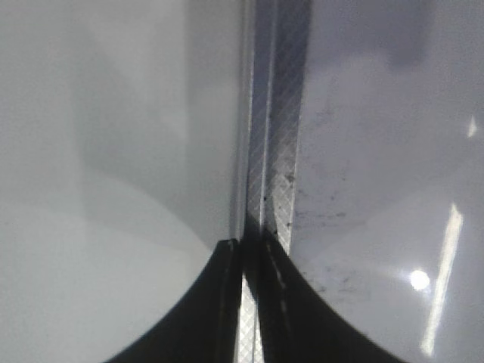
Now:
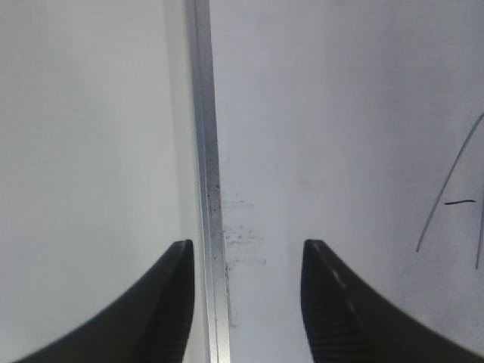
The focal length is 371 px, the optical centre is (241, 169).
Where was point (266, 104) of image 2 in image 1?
out of view
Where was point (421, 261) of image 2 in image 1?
out of view
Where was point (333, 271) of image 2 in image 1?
on the gripper
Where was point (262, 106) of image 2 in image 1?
out of view
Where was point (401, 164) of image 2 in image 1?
out of view
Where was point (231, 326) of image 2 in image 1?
out of view
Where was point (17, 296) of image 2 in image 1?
out of view
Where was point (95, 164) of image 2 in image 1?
out of view
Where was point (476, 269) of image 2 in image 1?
out of view
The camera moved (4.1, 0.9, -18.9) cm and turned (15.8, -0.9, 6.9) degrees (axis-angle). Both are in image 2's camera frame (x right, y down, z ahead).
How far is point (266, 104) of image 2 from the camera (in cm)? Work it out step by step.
Same point in image 1: out of view, so can't triangulate
Estimated depth: about 30.4 cm
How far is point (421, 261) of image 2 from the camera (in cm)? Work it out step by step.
Same point in image 1: out of view, so can't triangulate
Estimated depth: about 33.1 cm
